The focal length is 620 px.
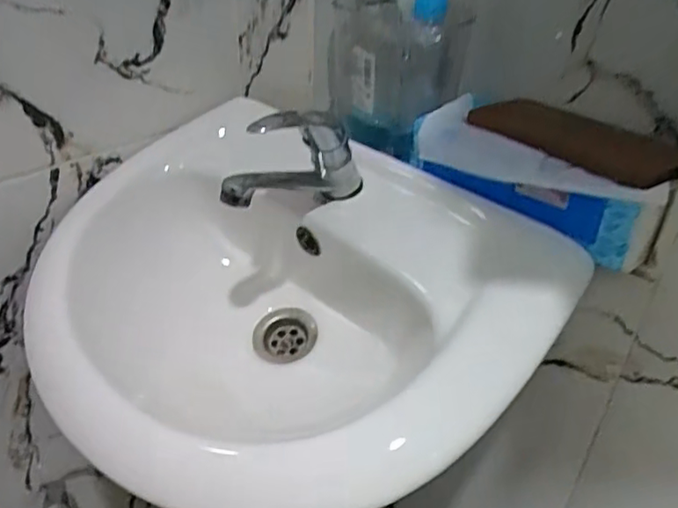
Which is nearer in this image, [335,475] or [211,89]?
[335,475]

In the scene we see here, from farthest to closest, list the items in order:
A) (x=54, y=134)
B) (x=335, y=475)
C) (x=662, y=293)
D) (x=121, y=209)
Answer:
1. (x=121, y=209)
2. (x=54, y=134)
3. (x=662, y=293)
4. (x=335, y=475)

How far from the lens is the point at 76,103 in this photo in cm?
57.7

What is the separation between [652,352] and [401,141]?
0.268 metres

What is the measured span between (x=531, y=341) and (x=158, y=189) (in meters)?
0.387

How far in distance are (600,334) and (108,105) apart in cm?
47.9

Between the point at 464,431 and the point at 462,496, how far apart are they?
0.356 meters

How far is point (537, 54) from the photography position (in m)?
0.557

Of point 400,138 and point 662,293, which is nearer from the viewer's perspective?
point 662,293

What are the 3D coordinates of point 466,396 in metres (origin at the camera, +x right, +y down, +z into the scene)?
(0.074, 0.084, 0.368)

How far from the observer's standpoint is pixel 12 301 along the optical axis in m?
0.585

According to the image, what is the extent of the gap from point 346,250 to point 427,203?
0.270 ft

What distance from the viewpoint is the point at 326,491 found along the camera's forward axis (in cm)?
35.8

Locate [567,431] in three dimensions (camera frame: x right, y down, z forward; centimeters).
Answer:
(19.6, 15.3, 54.6)

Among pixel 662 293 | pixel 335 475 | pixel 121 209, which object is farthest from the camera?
pixel 121 209

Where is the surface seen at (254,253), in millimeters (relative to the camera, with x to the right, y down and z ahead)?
(-82, 0, 594)

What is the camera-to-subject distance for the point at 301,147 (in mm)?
486

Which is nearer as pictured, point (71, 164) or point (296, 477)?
point (296, 477)

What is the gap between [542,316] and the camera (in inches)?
15.63

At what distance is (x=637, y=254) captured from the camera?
1.391 ft

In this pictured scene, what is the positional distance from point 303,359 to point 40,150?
30.3 cm

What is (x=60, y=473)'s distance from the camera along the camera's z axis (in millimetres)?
701

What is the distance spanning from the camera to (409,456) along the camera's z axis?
1.178ft
